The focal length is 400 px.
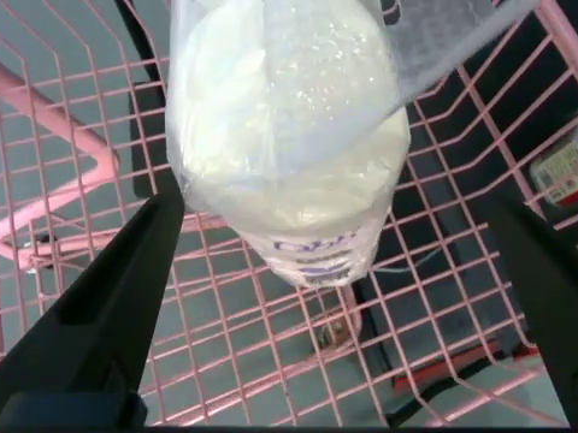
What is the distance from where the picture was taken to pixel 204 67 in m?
0.116

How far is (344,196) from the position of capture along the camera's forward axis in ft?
0.377

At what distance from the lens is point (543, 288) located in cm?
9.5

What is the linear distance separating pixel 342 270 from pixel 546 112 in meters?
0.380

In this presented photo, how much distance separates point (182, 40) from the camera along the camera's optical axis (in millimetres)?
121

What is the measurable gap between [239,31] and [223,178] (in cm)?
4.2

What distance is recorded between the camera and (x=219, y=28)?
11.6cm

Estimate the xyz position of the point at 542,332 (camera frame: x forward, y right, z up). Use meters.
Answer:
(0.096, 0.064, -0.029)

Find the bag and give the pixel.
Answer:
(284, 120)

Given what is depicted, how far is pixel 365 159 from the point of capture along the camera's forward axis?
0.111m

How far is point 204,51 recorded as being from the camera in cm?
11.7

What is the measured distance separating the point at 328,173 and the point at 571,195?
1.168ft

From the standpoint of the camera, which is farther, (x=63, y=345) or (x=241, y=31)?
(x=241, y=31)

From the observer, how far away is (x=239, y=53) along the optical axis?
113 millimetres

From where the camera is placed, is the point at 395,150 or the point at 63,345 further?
the point at 395,150

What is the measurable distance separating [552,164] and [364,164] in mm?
333

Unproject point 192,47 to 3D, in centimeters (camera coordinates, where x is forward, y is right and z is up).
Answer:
(11.9, -2.8, 5.0)
